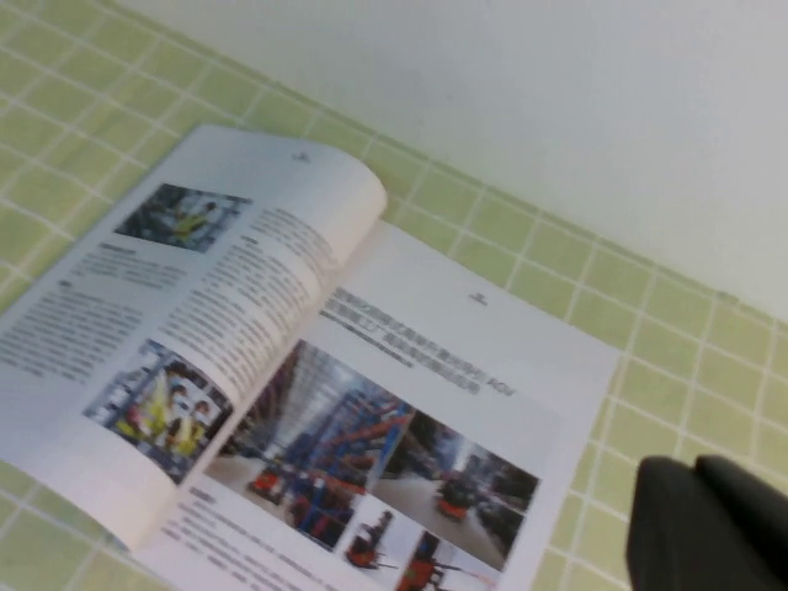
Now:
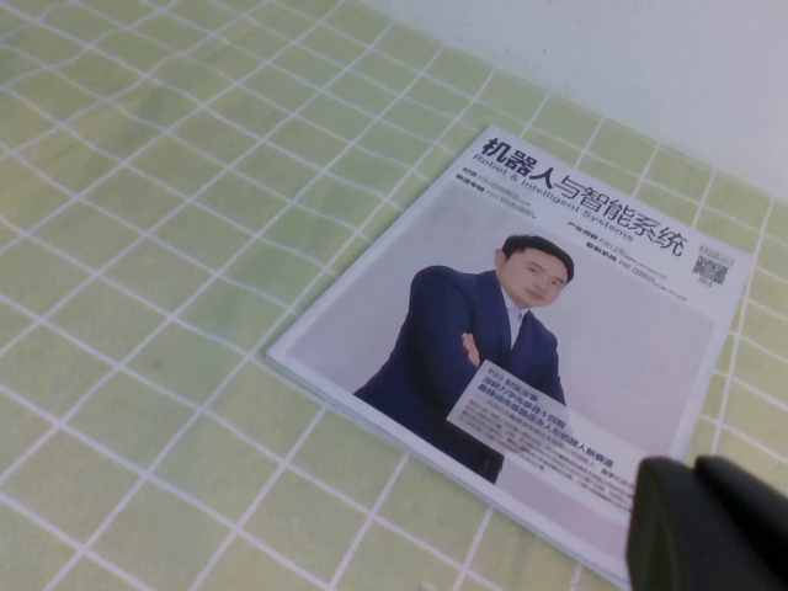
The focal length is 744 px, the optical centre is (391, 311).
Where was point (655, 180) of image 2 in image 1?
[539, 258]
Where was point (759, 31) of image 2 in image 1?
[634, 117]
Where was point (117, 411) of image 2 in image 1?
out of view
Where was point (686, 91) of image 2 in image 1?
[570, 164]
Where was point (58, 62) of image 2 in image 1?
out of view
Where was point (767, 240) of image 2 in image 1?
[650, 320]
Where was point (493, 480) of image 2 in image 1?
out of view
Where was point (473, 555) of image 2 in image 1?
out of view
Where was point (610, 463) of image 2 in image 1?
out of view
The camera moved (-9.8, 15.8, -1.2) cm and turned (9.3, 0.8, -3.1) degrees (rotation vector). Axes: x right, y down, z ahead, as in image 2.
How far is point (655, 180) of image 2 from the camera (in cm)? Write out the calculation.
Same point in image 1: (539, 258)
Lens distortion: small
Corrected for the turn = (539, 258) rotated by (-9.3, -0.8, 3.1) degrees = (528, 387)
Parallax in y = 387 - 180 = 207 px
Pixels from centre = 387 - 311 = 76 px
Depth = (focal length * move down - pixels from centre * move ahead) / parallax = (744 * 15.8 - 76 * (-1.2)) / 207 = (11755.2 - (-91.2)) / 207 = 11846.4 / 207 = 57.2 cm
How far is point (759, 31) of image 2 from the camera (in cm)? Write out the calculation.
Same point in image 1: (634, 117)
Lens distortion: small
Corrected for the turn = (634, 117) rotated by (-9.3, -0.8, 3.1) degrees = (623, 255)
Parallax in y = 255 - 31 = 224 px
Pixels from centre = 255 - 311 = -56 px
Depth = (focal length * move down - pixels from centre * move ahead) / parallax = (744 * 15.8 - (-56) * (-1.2)) / 224 = (11755.2 - 67.2) / 224 = 11688 / 224 = 52.2 cm
